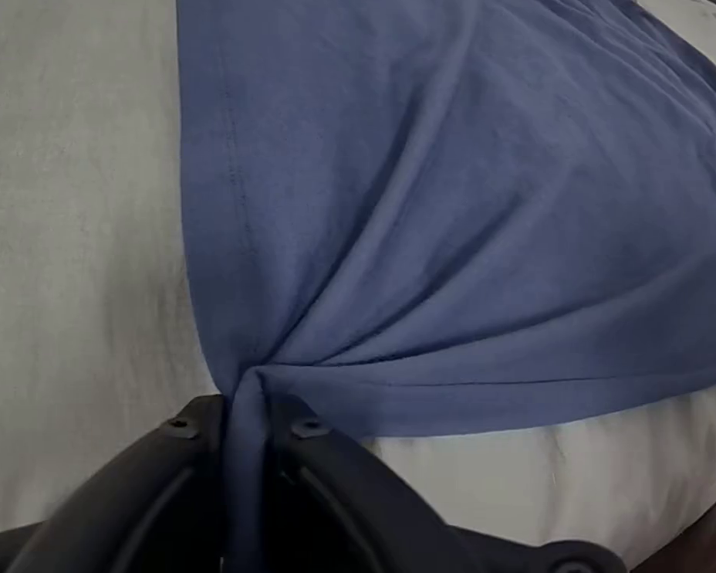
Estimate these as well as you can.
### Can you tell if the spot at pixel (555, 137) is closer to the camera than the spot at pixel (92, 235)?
no

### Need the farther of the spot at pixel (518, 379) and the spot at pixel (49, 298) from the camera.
the spot at pixel (518, 379)

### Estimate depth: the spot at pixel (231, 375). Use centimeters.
12.7 cm

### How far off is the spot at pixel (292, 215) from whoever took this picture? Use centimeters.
15.3 cm

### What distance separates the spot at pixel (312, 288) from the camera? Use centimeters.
14.6 cm

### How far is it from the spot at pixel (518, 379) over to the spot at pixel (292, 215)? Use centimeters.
10.0 cm

